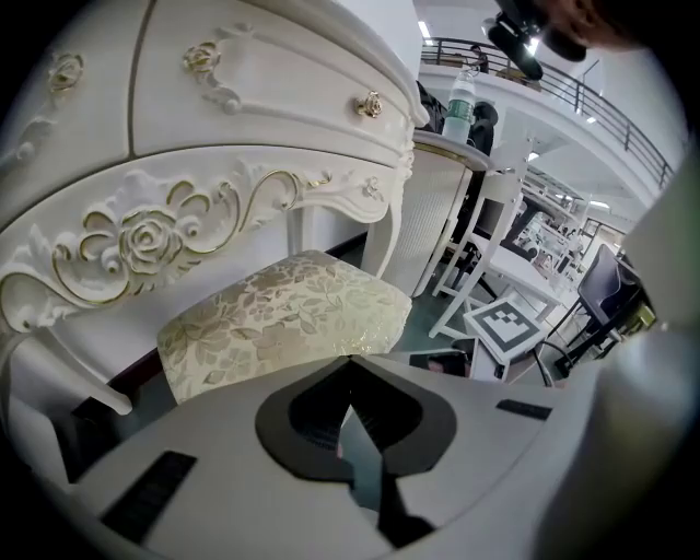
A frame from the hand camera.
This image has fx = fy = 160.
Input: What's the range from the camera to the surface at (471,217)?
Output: 0.687 m
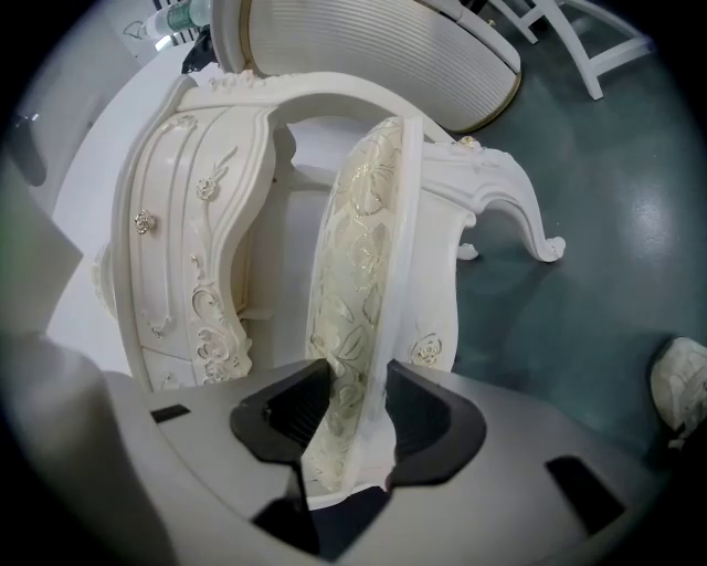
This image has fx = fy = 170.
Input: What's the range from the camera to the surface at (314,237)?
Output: 0.556 m
